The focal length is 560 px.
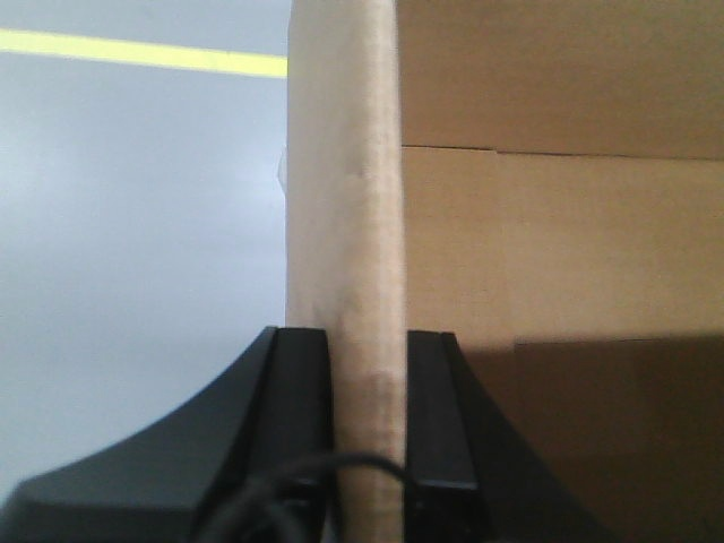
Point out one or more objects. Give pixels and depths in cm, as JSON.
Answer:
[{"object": "box", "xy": [543, 226], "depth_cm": 35.3}]

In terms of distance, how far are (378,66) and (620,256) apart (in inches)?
12.43

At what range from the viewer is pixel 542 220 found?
1.165ft

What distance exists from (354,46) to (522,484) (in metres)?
0.083

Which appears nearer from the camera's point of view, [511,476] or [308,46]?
[511,476]

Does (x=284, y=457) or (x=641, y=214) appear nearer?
(x=284, y=457)

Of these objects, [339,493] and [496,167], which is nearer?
[339,493]

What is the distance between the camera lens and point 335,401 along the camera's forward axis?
0.299 ft

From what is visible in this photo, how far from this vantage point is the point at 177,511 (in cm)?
5.4

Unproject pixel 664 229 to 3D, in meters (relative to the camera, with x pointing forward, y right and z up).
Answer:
(0.381, 0.216, 0.012)

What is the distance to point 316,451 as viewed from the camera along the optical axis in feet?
0.256

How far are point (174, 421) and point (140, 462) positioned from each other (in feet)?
0.034

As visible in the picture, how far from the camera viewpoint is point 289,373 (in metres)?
0.094

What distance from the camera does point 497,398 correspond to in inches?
13.26

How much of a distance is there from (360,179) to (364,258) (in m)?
0.015

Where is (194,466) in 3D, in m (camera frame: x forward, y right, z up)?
(0.065, -0.018, -0.026)

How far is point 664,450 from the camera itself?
13.37 inches

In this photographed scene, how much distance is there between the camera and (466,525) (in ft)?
0.231
